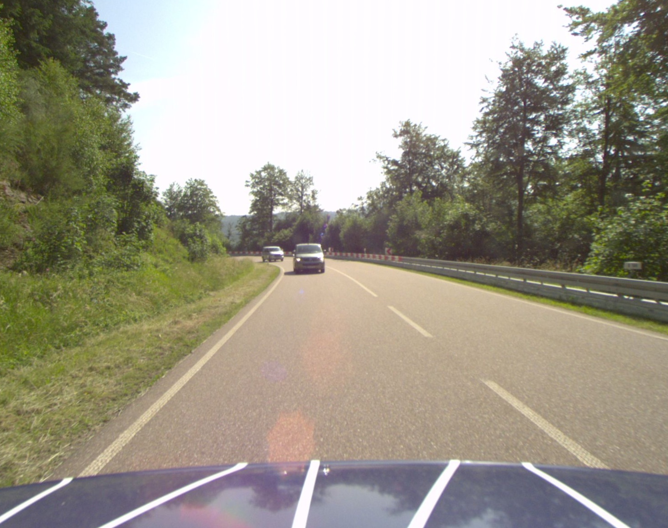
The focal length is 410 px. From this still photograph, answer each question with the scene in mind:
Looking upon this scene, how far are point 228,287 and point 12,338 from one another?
12.9 metres

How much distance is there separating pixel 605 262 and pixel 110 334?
12.7 meters

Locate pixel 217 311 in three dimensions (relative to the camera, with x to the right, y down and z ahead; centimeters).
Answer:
(-320, 129, 1113)

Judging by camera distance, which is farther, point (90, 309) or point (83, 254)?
point (83, 254)

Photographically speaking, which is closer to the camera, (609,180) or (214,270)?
(214,270)

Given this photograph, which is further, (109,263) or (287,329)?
(109,263)

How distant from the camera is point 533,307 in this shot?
35.2 ft

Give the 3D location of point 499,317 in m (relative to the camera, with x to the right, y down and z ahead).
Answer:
(3.66, 1.18, 9.42)

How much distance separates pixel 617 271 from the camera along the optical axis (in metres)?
11.8

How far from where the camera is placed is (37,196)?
12232mm

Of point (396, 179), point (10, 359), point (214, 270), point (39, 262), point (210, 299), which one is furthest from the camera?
point (396, 179)

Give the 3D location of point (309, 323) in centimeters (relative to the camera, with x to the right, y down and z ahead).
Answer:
(-57, 133, 924)

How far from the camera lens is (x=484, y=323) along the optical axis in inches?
343

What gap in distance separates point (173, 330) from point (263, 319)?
2189mm

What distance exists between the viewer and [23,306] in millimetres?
7299

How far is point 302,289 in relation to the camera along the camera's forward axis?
16.9m

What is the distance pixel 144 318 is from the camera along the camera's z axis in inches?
380

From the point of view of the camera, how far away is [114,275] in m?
11.4

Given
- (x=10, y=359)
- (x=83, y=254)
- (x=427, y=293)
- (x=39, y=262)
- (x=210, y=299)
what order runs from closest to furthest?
(x=10, y=359) < (x=39, y=262) < (x=83, y=254) < (x=427, y=293) < (x=210, y=299)

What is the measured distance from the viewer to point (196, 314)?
10389 millimetres

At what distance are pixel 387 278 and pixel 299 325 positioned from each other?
12069 millimetres

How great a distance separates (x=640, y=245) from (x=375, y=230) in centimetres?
3683

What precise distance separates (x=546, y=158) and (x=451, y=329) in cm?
3192
